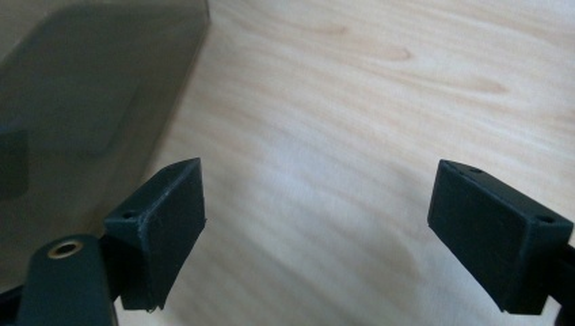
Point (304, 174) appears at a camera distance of 13.2 cm.
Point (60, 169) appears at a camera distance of 14.1 cm.
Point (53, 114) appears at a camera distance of 16.0 cm.
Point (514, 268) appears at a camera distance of 6.2 cm.
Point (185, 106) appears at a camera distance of 15.8 cm.
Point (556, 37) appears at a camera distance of 16.7 cm.
